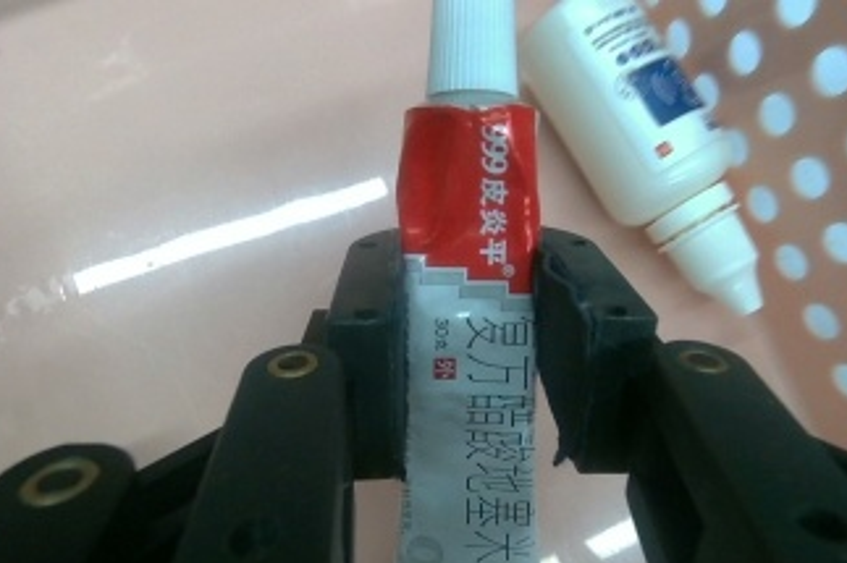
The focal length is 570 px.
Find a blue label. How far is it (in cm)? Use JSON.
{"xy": [659, 82], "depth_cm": 12.5}
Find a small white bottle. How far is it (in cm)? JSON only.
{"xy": [643, 137], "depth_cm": 12.4}
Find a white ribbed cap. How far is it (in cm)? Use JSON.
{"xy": [470, 58], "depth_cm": 8.6}
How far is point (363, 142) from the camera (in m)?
0.15
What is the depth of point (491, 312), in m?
0.10
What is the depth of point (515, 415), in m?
0.10
